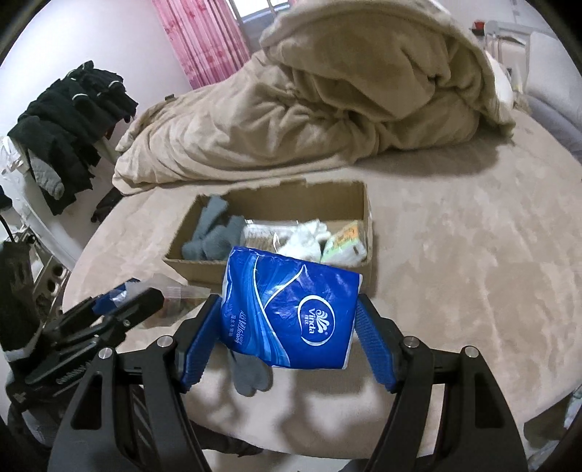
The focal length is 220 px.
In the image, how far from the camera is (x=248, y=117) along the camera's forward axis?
38.2 cm

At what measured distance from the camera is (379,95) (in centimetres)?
28.9

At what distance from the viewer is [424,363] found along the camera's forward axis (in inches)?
2.36

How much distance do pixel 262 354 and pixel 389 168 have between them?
38.6 cm

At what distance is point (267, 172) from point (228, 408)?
0.423m

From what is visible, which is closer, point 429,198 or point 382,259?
point 382,259

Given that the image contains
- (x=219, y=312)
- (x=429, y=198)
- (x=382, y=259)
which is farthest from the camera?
(x=429, y=198)

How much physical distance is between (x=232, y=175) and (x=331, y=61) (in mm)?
321

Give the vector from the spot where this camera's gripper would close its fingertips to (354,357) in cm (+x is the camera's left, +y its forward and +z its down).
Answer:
(-6.5, 6.5, 8.2)

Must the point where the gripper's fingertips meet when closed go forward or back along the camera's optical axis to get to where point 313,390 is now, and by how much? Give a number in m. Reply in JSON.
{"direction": "forward", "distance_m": 0.055}

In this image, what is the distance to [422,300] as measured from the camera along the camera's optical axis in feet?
0.672

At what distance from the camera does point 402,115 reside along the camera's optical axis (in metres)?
0.329

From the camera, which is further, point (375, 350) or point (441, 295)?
point (441, 295)

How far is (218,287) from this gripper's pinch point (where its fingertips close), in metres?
0.196

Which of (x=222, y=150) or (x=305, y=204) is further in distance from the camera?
(x=222, y=150)

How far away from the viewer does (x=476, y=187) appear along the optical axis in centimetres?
28.1

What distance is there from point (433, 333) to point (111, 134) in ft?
7.098

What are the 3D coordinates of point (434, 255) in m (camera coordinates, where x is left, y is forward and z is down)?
(-0.182, 0.234, 0.022)

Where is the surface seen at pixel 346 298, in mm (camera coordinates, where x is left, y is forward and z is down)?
(-30, 110, 31)

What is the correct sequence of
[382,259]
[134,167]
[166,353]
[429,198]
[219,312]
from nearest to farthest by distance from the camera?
[166,353] < [219,312] < [382,259] < [429,198] < [134,167]

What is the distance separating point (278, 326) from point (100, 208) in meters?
1.948

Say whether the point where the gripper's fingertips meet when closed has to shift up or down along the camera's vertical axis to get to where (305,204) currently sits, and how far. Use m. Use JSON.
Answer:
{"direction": "up", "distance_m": 0.084}

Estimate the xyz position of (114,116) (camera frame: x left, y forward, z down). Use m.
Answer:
(1.346, 1.150, -0.952)

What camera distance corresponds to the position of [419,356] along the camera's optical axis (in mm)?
64

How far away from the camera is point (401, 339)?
0.076m

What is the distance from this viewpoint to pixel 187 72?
7.025ft
